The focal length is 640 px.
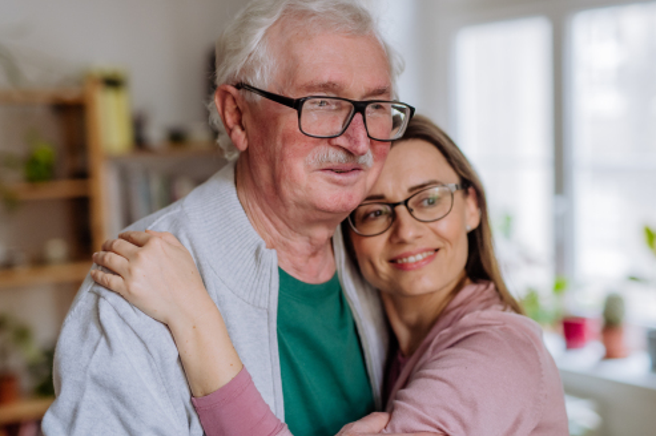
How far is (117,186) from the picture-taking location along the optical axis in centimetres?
351

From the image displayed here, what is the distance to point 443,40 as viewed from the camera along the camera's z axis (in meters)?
3.61

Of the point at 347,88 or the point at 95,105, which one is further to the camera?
the point at 95,105

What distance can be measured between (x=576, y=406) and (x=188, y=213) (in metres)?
2.07

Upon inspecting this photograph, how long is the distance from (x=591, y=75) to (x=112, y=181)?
2.45 metres

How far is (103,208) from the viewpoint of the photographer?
3.27 meters

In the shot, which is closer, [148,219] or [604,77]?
[148,219]

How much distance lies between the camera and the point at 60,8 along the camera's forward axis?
3.56m

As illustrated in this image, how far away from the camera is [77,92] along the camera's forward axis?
10.6 feet

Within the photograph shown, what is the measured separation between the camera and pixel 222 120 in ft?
4.35

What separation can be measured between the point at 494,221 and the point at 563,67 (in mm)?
843

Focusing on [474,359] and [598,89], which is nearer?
[474,359]

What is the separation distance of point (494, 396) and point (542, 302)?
6.97ft

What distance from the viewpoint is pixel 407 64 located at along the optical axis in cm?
347

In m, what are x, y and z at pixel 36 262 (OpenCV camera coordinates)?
(-1.53, 0.24, 3.39)

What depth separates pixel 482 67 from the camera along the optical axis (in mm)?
3509

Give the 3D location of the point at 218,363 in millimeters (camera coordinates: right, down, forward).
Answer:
(-178, 238, 1041)

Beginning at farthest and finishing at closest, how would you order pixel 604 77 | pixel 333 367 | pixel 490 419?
pixel 604 77, pixel 333 367, pixel 490 419

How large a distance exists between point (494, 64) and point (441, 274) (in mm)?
2315

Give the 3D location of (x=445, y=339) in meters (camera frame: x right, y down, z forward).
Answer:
(0.24, 0.25, 1.32)

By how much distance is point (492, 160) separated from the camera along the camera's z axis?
3.48 meters

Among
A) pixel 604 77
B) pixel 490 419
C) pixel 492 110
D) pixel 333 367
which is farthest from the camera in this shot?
pixel 492 110

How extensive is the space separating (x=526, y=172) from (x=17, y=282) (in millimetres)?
2600
